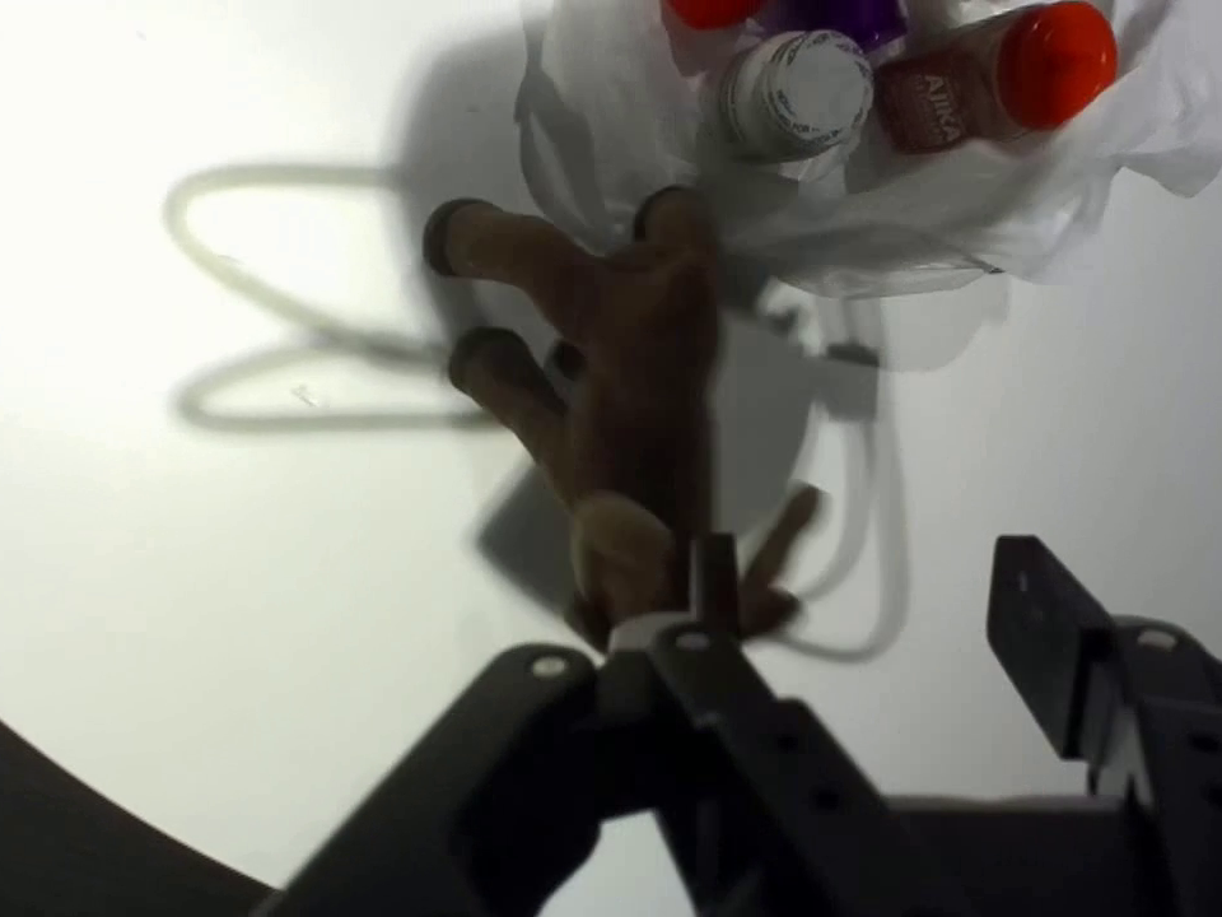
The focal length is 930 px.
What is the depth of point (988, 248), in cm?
36.0
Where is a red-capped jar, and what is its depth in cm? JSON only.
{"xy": [989, 77], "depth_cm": 35.2}
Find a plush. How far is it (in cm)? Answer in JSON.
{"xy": [646, 358], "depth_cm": 32.1}
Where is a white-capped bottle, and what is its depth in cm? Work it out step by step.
Position in the image: (801, 92)
Edge pixels: (719, 117), (872, 75)
Size in the image = √((872 − 719)² + (117 − 75)²) = 159 px
Actual size ≈ 6.3 cm
Distance from the camera = focal length × actual size / size in the image = 930 × 6.3 / 159 = 36.8 cm
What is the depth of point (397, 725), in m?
0.435
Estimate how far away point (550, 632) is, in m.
0.448
